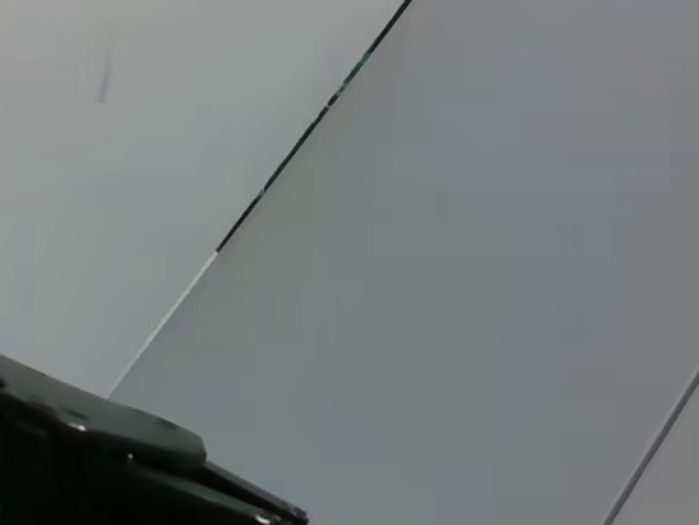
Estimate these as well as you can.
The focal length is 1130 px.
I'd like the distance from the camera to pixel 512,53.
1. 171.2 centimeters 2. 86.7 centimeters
2. 86.7 centimeters
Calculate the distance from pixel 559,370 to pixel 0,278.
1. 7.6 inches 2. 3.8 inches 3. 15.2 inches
3. 15.2 inches
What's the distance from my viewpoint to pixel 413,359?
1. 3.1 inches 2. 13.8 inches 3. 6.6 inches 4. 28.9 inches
4. 28.9 inches
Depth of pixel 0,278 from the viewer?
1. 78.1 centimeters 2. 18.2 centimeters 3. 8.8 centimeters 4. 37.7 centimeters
1. 78.1 centimeters
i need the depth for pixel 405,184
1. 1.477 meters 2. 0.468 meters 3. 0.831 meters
3. 0.831 meters
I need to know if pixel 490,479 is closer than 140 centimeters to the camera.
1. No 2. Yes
2. Yes
